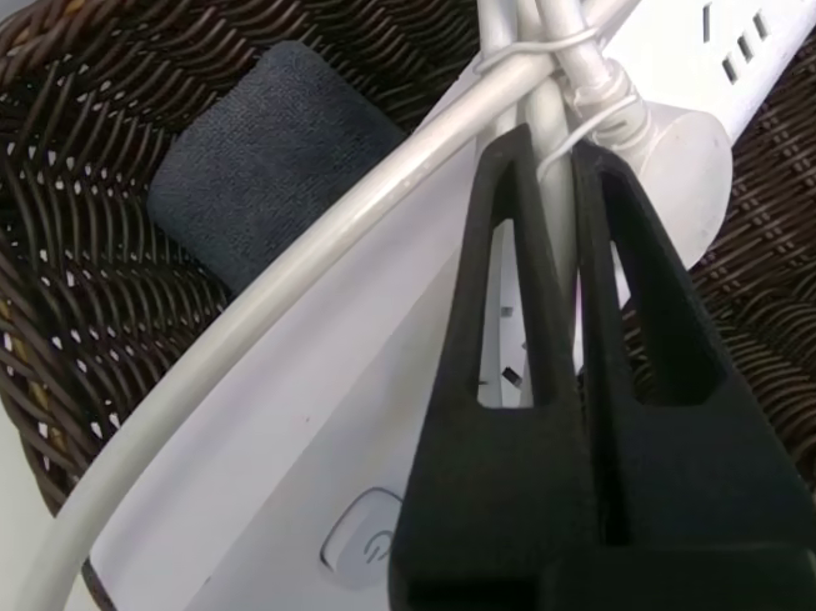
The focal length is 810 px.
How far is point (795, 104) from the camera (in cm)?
27.3
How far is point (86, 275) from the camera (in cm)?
21.5
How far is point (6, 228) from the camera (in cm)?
20.1
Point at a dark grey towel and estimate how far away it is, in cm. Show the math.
Location: (274, 153)
Edges: (180, 244), (346, 84)
Size in pixels = √((346 − 180)² + (244 − 84)²) = 231 px
Actual size ≈ 6.5 cm
Distance = focal length × actual size / size in pixels = 810 × 6.5 / 231 = 22.8 cm
